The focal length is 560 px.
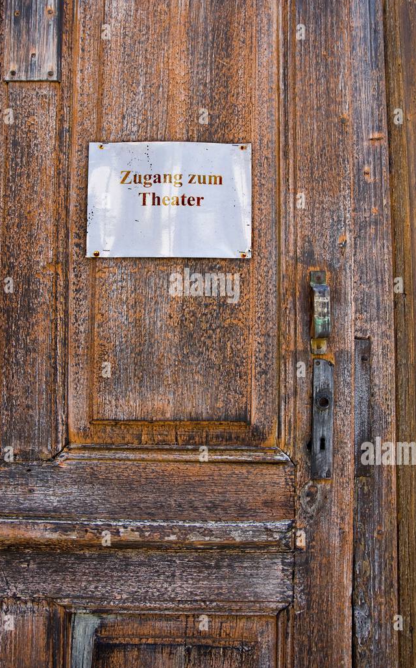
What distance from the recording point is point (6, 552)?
4.38 feet

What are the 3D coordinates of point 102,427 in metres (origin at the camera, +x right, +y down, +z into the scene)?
(-0.25, 0.22, 1.35)

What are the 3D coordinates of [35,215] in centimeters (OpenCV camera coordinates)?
(-41, -28, 133)

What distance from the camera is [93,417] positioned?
1.35m

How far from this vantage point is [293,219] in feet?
4.42

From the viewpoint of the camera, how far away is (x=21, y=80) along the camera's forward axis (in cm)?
132

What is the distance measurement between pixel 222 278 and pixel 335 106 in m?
0.50

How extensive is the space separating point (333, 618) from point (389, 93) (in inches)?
50.3

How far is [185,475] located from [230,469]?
11cm

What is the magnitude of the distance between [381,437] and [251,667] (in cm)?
62

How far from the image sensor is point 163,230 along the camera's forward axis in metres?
1.33

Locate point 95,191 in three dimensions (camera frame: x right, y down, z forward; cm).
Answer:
(-27, -34, 134)

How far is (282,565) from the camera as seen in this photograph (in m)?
1.34

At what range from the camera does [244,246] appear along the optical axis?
52.8 inches

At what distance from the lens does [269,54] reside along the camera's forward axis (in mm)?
1355

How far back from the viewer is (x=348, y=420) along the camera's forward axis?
4.41ft

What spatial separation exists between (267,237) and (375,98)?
44 centimetres

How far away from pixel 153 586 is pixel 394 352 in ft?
2.62
